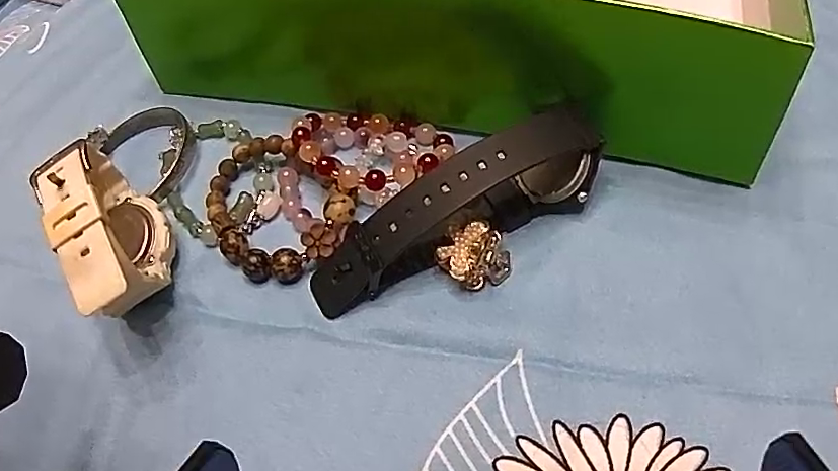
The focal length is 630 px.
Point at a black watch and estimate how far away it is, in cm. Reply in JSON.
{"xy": [472, 204], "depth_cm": 21.1}
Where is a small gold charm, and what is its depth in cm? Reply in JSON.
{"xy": [475, 253], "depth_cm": 20.1}
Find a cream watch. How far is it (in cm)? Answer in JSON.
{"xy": [104, 237], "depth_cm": 16.2}
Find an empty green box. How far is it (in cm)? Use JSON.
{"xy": [472, 51], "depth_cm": 20.6}
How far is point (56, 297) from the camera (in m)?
0.207
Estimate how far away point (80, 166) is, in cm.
16.8
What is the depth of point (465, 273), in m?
0.201
